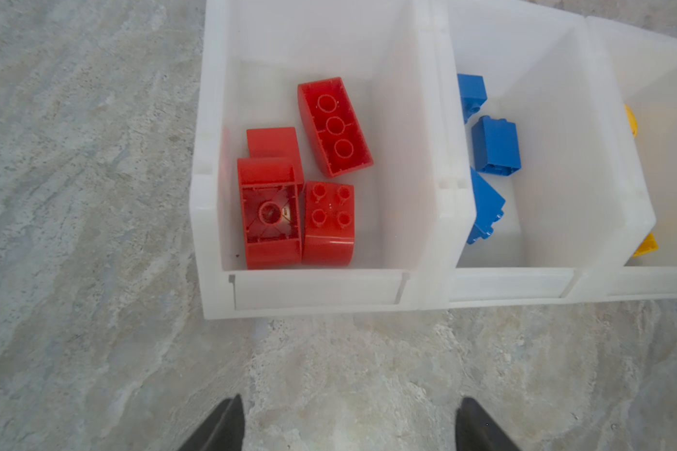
Is the blue brick located at [474, 95] right of the claw? Format: JSON
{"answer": true}
Is the blue lego located at [496, 154] within 540 mm of the gripper's fingertips by straight-line distance? Format: JSON
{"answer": true}
